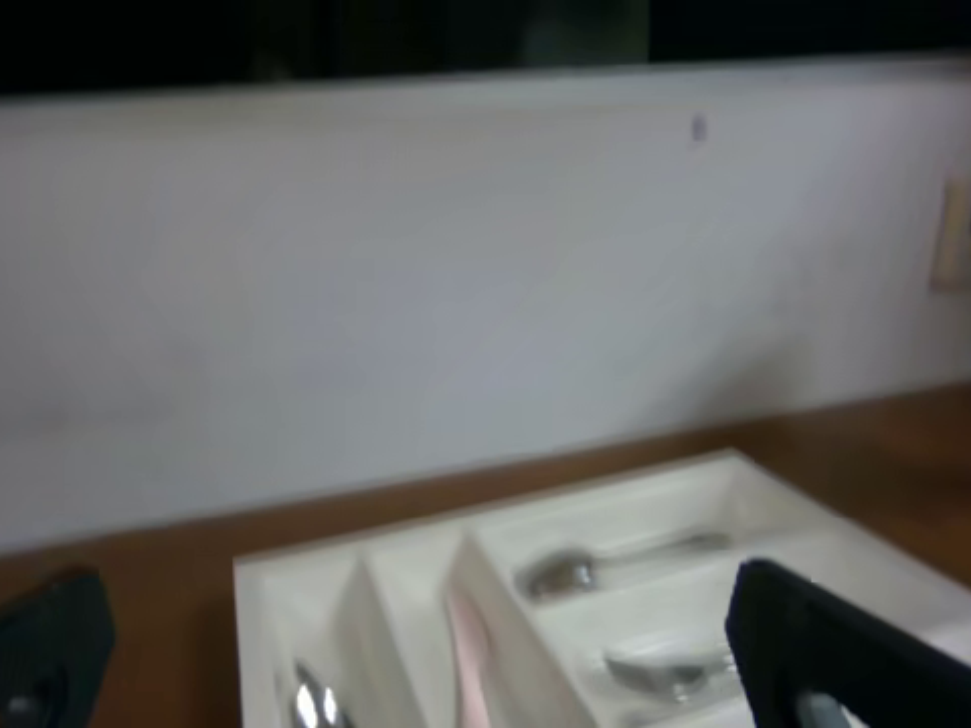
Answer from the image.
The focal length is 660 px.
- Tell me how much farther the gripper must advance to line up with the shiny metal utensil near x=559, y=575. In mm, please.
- approx. 314 mm
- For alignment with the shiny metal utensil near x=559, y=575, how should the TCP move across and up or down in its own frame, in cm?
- 10.4 cm right, 29.8 cm down
